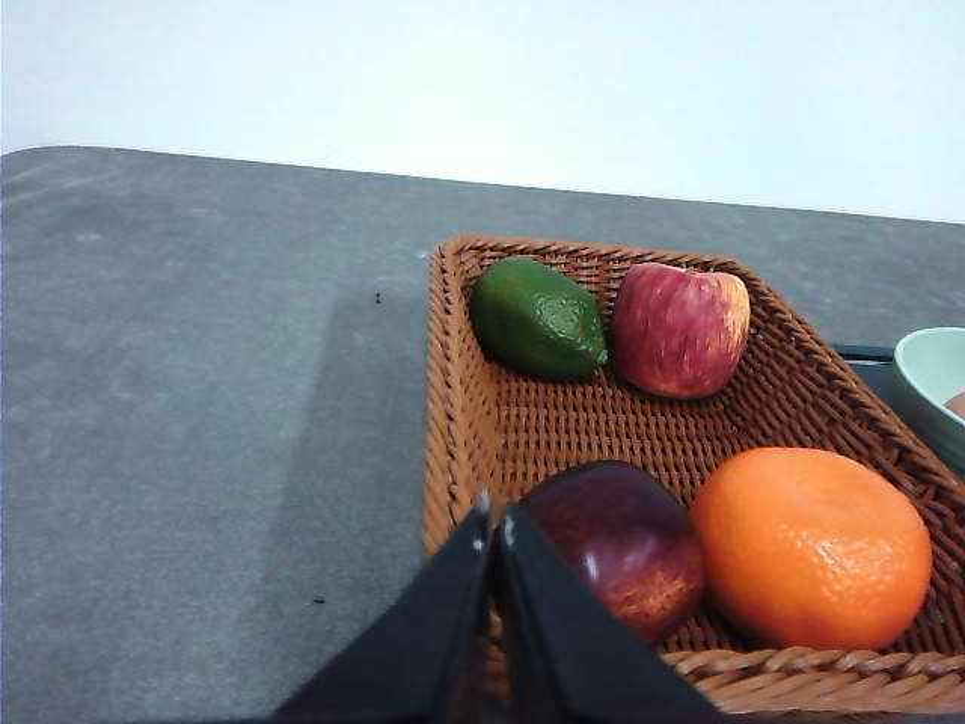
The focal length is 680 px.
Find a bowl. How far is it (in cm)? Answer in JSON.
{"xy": [929, 355], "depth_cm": 37.8}
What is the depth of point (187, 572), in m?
0.258
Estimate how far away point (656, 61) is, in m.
0.677
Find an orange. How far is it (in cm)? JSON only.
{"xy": [816, 546], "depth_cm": 21.2}
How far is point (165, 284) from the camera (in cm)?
44.7
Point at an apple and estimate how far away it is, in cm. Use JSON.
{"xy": [682, 320], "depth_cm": 33.7}
